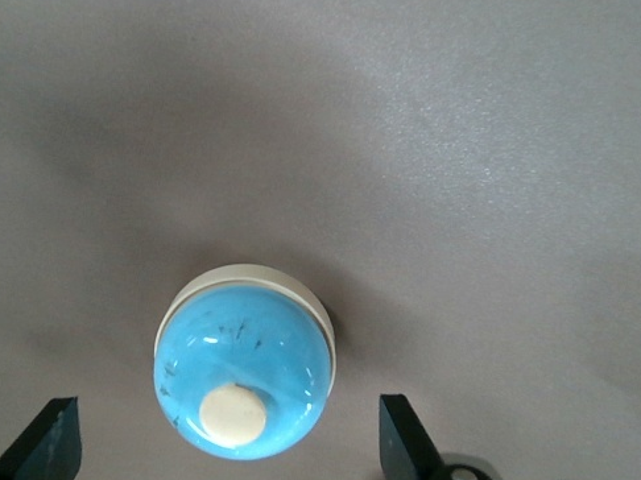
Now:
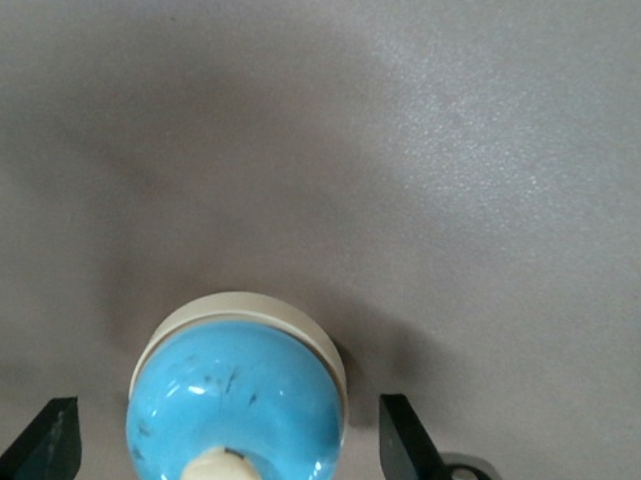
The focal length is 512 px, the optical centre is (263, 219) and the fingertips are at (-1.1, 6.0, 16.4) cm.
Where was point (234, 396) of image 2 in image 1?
[243, 342]
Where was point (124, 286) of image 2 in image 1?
[145, 258]
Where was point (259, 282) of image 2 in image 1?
[262, 256]
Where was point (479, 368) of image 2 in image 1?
[445, 328]
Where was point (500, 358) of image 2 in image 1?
[462, 319]
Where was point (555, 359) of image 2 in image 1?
[507, 320]
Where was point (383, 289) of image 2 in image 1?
[365, 261]
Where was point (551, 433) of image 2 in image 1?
[505, 382]
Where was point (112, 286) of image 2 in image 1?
[139, 258]
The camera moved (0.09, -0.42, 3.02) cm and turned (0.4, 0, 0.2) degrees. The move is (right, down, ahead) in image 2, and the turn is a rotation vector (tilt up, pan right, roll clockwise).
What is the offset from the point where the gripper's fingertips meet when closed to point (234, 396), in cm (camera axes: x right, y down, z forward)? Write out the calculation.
In image 1: (243, 342)
Lens distortion: small
With the camera's turn undone = (243, 342) rotated by (-0.4, 0, -0.2) degrees = (243, 346)
Disparity in y = 346 − 396 = -50 px
Pixels from centre = 346 − 219 = 127 px
Depth = (focal length × move down − pixels from centre × move ahead) ÷ disparity = (512 × (-0.42) − 127 × 3.02) ÷ (-50) = (-215.04 − 383.54) ÷ (-50) = -598.58 ÷ (-50) = 12.0 cm
Right of the camera = (x − centre x) × depth ÷ focal length = (234 − 263) × 12.0 ÷ 512 = -0.7 cm
Down from the camera = (y − centre y) × depth ÷ focal length = (396 − 219) × 12.0 ÷ 512 = 4.1 cm
Offset = (right, down, depth) − fingertips = (-0.7, 4.1, 12.0) − (-1.1, 6.0, 16.4) = (0.4, -1.9, -4.4) cm
Between the fingers? no
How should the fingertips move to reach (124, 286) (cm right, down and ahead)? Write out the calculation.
In image 1: (145, 258)
Lens distortion: small
With the camera's turn undone = (145, 258) rotated by (-0.4, 0, -0.2) degrees = (145, 262)
Disparity in y = 262 − 286 = -24 px
Pixels from centre = 262 − 219 = 43 px
Depth = (focal length × move down − pixels from centre × move ahead) ÷ disparity = (512 × (-0.42) − 43 × 3.02) ÷ (-24) = (-215.04 − 129.86) ÷ (-24) = -344.9 ÷ (-24) = 14.4 cm
Right of the camera = (x − centre x) × depth ÷ focal length = (124 − 263) × 14.4 ÷ 512 = -3.9 cm
Down from the camera = (y − centre y) × depth ÷ focal length = (286 − 219) × 14.4 ÷ 512 = 1.9 cm
Offset = (right, down, depth) − fingertips = (-3.9, 1.9, 14.4) − (-1.1, 6.0, 16.4) = (-2.8, -4.1, -2.0) cm
Between the fingers? no
